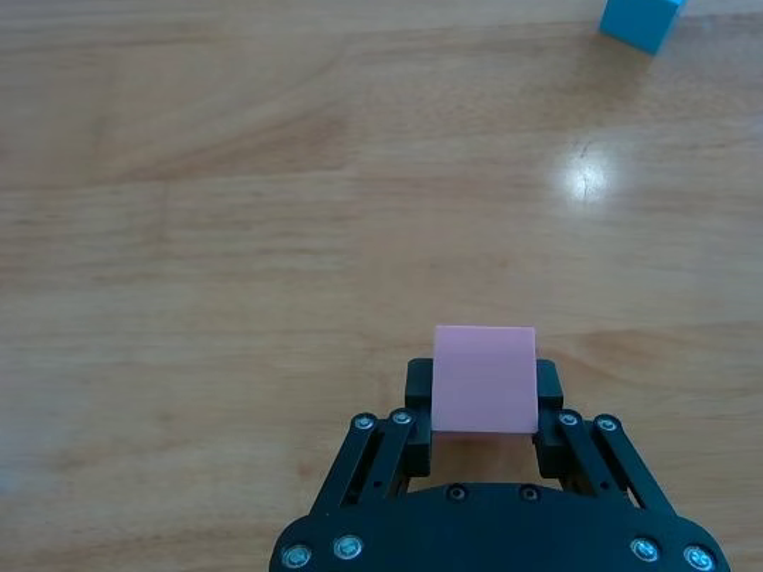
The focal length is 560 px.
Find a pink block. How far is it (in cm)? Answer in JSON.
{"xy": [486, 377], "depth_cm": 15.8}
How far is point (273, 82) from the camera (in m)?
0.253
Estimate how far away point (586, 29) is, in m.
0.264
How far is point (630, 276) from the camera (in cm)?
21.2
